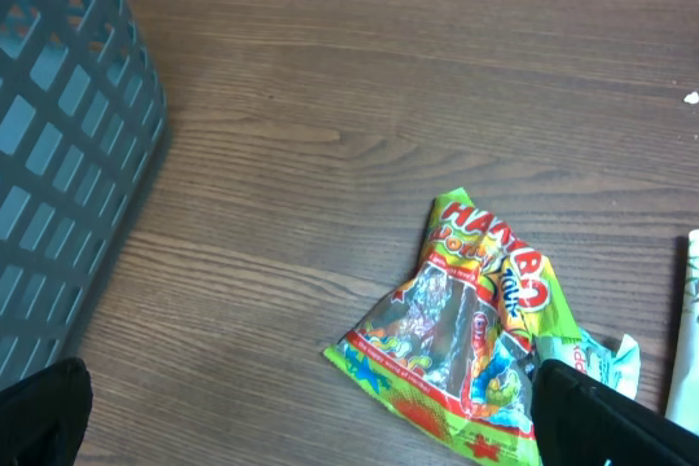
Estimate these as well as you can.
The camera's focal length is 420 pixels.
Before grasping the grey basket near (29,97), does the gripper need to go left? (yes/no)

Yes.

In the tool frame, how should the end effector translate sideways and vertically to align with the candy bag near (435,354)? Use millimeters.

Right by 82 mm; down by 113 mm.

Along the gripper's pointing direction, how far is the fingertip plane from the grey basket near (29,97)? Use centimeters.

~13.4 cm.

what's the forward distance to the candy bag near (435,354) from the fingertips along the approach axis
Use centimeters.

~13.6 cm.

